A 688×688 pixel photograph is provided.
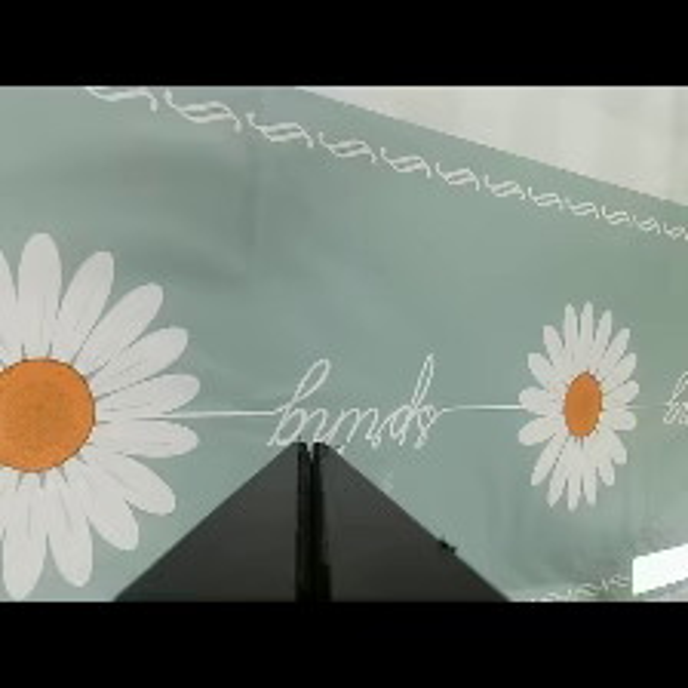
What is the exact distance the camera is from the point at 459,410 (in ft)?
1.21

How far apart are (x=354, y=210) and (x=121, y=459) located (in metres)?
0.15

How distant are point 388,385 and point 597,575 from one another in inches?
8.40

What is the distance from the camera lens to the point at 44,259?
0.812 feet

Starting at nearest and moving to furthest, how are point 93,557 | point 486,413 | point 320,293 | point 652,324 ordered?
point 93,557
point 320,293
point 486,413
point 652,324

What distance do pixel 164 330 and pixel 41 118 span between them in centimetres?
8.3

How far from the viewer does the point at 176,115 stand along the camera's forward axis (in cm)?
27.2

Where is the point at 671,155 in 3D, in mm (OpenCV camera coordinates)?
(226, -130, 475)

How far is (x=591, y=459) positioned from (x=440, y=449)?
13.0 cm

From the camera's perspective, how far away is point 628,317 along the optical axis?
45.6cm

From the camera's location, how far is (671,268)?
48.4 cm

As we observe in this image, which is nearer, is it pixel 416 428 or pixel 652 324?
pixel 416 428

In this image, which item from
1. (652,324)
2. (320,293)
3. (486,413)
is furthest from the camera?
(652,324)

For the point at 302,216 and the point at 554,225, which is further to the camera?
the point at 554,225

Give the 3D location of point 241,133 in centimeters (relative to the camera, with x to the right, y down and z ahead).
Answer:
(-3.1, -8.7, 28.9)

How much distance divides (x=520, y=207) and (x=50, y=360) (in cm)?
25.5

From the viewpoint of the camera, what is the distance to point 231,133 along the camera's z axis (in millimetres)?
286

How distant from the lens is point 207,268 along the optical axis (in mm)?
284

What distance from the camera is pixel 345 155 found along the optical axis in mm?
319

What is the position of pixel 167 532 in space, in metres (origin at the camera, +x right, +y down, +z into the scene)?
(-0.058, 0.067, 0.279)

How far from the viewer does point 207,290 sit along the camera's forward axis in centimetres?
28.4

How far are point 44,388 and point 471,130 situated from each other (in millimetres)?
238
